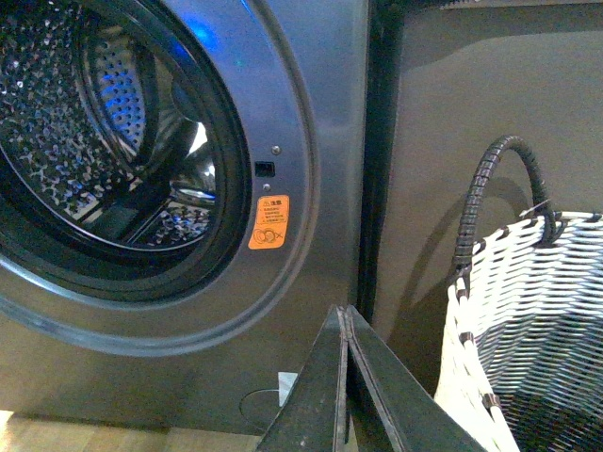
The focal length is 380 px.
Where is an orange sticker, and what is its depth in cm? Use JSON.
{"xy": [270, 217], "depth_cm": 36.9}
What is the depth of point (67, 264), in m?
0.476
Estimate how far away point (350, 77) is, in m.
0.298
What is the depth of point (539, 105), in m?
0.307
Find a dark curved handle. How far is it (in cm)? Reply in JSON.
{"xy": [510, 141], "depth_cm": 26.8}
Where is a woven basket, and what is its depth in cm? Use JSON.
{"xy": [520, 385], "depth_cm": 46.8}
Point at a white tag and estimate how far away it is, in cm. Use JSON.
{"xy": [287, 379], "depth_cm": 7.3}
